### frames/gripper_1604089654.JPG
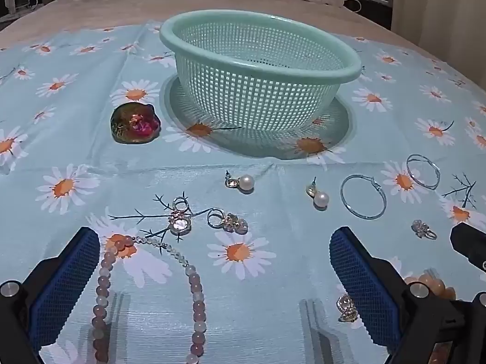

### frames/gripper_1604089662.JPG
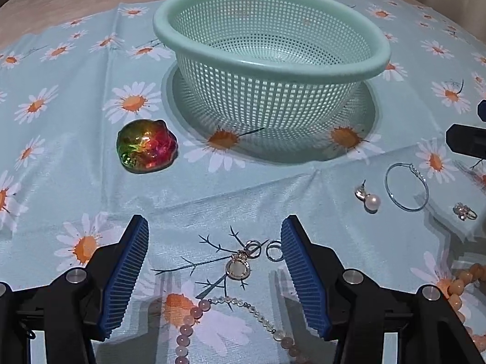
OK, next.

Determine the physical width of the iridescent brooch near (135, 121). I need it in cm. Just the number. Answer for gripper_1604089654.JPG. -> 4.5
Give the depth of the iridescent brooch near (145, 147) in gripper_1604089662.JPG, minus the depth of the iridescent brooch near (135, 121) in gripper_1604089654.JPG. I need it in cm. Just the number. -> -4.2
